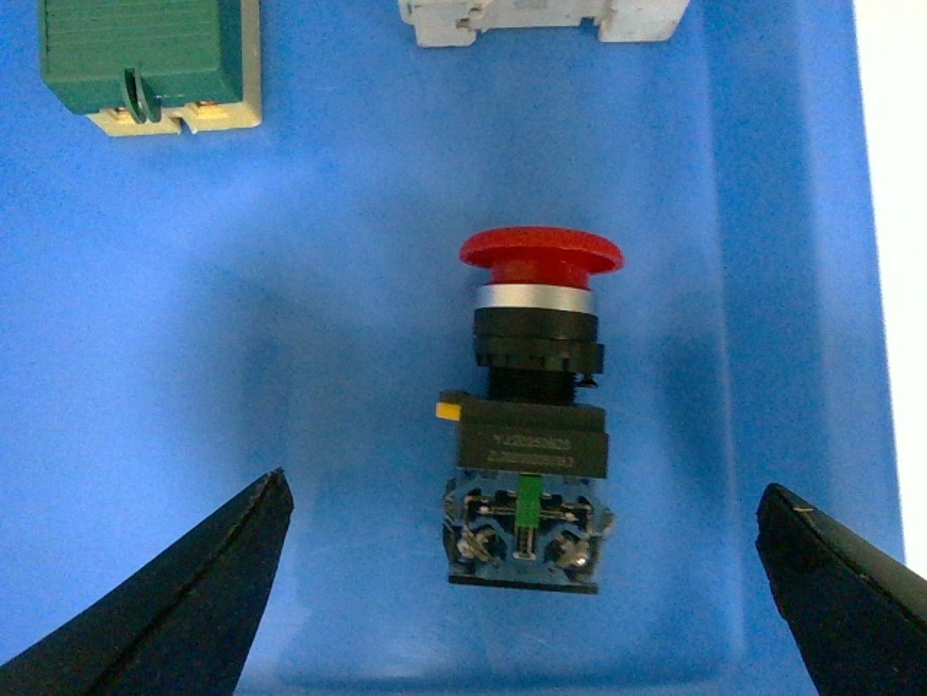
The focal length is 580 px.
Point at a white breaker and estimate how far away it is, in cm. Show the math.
Pixel: (445, 22)
Endpoints: (410, 23), (677, 23)
Size in the image = 677 - 410 = 267 px
Real size ~ 7.3 cm
Distance from the camera = focal length * real size / size in the image = 580 * 7.3 / 267 = 15.9 cm
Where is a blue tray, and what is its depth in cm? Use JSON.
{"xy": [233, 305], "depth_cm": 15.9}
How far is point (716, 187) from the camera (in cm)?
15.9
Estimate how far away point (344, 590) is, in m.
0.15
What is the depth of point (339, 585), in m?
0.15
